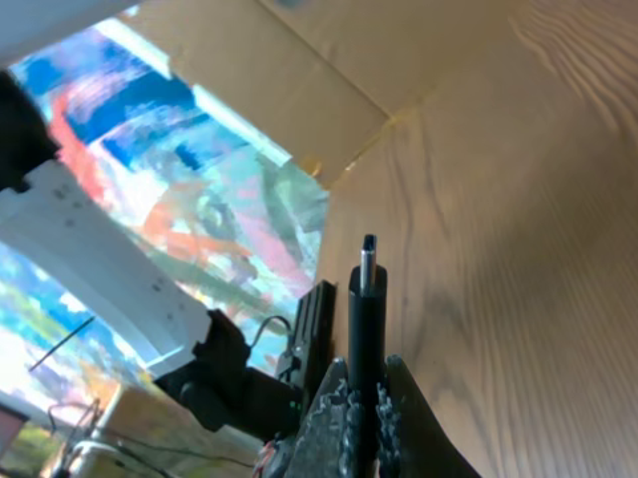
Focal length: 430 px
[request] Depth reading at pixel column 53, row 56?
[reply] 35.1 inches
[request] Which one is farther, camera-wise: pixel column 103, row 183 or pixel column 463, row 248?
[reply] Pixel column 103, row 183
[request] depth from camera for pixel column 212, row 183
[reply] 40.5 inches
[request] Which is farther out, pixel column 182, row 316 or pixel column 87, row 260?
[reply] Pixel column 182, row 316
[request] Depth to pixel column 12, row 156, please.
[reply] 12.3 inches
